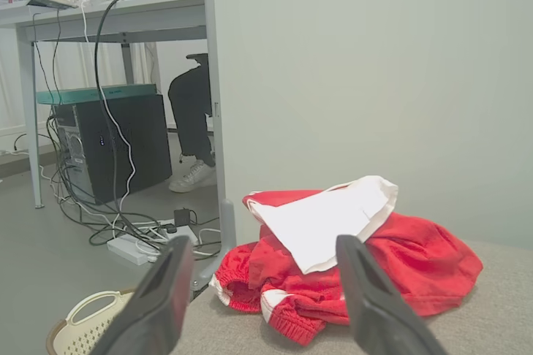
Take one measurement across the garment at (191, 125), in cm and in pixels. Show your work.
Physical span: about 34.3 cm
Endpoints: (187, 72), (194, 155)
Apparent span = sqrt((194 - 187)^2 + (155 - 72)^2) = 83 px
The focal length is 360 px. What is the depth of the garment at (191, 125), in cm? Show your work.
Distance = focal length * physical span / apparent span = 360 * 34.3 / 83 = 148.8 cm
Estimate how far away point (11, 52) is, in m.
1.763
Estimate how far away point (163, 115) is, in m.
1.749
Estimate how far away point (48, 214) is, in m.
1.466
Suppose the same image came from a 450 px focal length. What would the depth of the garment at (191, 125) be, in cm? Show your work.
Distance = focal length * physical span / apparent span = 450 * 34.3 / 83 = 186.0 cm
